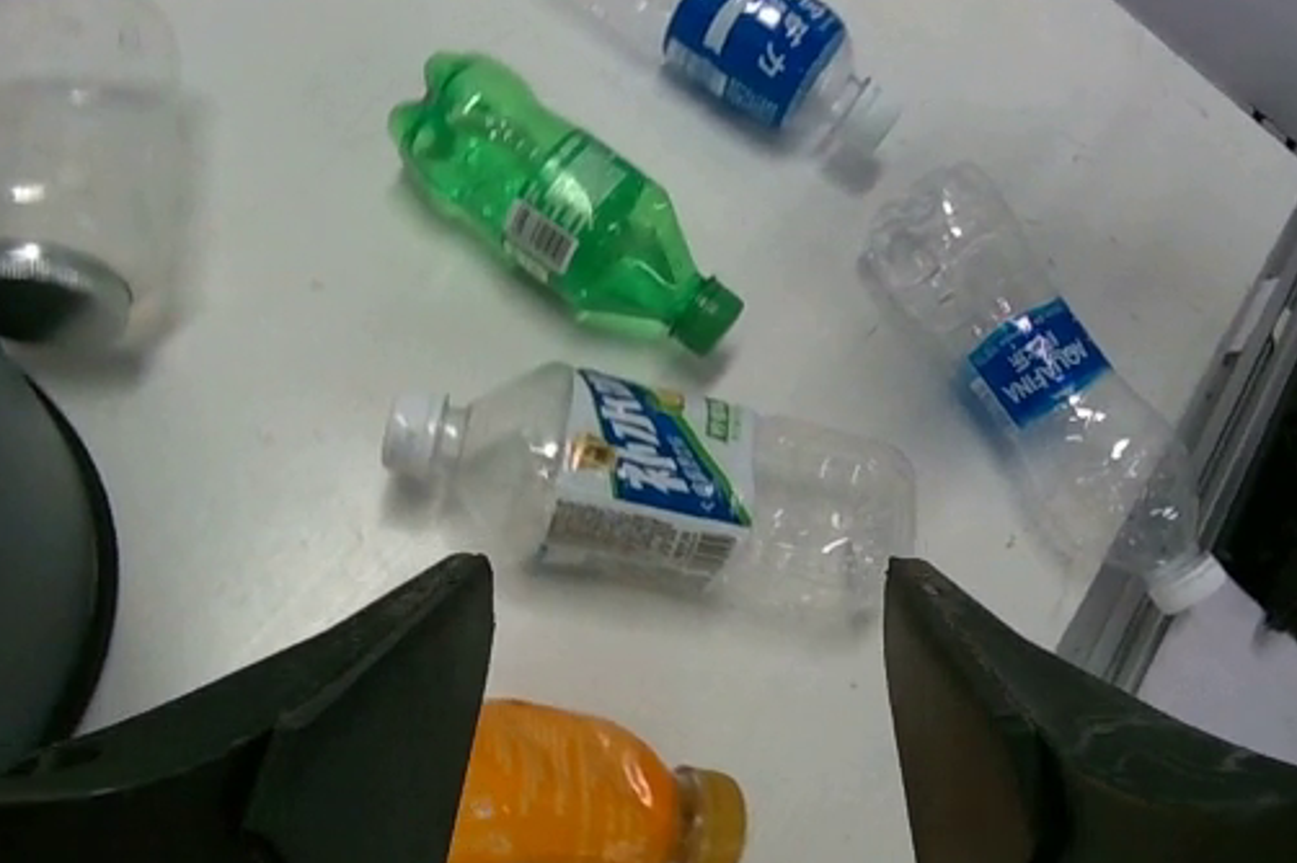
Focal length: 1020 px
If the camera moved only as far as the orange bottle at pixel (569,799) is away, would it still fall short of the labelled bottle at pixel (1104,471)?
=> yes
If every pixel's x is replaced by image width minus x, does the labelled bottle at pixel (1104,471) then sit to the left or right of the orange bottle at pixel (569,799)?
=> left
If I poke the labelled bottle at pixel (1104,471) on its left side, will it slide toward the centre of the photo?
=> no
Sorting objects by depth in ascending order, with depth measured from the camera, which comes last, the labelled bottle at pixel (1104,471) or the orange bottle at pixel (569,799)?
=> the labelled bottle
